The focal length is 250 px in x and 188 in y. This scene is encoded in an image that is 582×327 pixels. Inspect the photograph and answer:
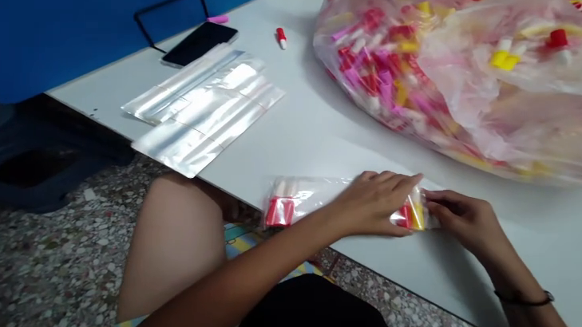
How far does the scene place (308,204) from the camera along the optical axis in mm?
356

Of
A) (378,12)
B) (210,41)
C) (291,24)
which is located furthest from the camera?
(291,24)

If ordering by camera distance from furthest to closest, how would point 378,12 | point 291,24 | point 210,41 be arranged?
point 291,24, point 210,41, point 378,12

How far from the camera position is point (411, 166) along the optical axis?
40.1 cm

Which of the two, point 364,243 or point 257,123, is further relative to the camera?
point 257,123

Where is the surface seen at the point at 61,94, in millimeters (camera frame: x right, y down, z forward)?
(-374, -150, 410)

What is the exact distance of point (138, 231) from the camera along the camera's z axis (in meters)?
0.386

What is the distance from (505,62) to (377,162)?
0.809ft

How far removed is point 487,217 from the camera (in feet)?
0.983

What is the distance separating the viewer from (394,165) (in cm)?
39.5

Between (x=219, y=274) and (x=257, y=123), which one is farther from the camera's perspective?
(x=257, y=123)

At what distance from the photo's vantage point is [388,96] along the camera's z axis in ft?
1.152

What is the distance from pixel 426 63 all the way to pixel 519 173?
241 millimetres

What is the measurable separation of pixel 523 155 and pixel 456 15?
0.259 m

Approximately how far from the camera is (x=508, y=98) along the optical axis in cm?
31.8

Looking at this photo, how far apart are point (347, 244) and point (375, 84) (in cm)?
30.0

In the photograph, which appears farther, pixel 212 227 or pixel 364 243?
pixel 212 227

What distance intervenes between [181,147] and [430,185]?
375 millimetres

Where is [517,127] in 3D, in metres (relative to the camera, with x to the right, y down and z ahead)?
(0.303, -0.063, 0.314)

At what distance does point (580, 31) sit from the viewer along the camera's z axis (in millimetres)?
280

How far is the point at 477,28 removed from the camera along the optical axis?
0.989ft

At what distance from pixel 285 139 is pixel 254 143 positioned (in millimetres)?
49

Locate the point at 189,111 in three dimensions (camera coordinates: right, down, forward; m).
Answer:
(-0.150, -0.103, 0.366)
